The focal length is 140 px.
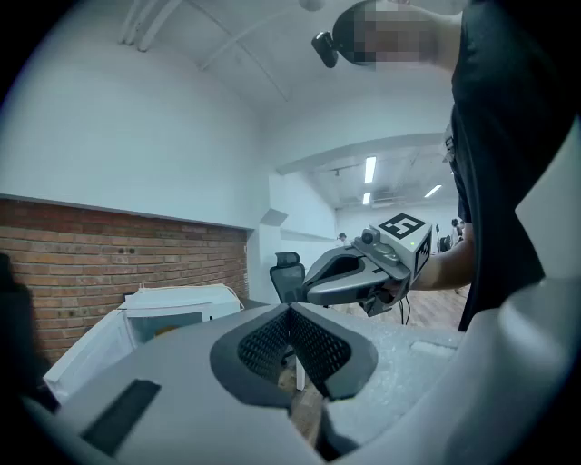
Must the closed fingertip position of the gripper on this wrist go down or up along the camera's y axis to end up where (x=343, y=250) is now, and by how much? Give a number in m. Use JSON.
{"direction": "up", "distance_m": 0.026}

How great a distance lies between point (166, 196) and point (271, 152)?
1184mm

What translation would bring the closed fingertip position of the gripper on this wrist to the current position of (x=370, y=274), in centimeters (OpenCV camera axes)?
(9.1, -0.1, 4.3)

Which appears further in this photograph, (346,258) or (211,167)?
(211,167)

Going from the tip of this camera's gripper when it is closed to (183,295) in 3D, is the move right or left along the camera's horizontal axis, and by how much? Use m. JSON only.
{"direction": "left", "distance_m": 0.455}

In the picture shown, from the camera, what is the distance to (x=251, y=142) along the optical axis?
4.658 ft

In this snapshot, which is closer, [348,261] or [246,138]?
[348,261]

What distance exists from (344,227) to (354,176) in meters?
2.09

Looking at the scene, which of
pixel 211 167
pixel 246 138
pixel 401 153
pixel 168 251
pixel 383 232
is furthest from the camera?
pixel 401 153

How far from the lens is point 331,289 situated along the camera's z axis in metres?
0.15

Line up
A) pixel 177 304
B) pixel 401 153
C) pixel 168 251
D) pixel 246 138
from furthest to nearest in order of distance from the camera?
1. pixel 401 153
2. pixel 246 138
3. pixel 168 251
4. pixel 177 304

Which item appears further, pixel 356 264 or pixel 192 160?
pixel 192 160

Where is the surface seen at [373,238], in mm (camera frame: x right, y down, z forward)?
(119, 8, 181)

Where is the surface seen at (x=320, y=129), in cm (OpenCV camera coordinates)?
(29.7, -104.3, 117.1)

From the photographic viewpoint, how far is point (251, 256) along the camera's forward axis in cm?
140.2

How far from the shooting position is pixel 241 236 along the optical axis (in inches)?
54.95

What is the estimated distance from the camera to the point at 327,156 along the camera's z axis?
3.995 feet

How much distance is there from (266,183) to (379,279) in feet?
4.57

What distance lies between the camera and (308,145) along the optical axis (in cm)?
122.7

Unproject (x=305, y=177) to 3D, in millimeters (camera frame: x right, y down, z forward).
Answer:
(314, -1236, 2915)

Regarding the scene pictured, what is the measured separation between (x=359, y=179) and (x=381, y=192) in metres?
1.43

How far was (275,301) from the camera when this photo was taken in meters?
1.44

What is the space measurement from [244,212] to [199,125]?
2.942ft

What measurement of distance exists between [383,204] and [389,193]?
430 mm

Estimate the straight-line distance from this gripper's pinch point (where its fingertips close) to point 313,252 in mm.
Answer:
3156

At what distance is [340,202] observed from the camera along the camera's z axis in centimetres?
451.6

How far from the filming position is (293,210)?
2.31m
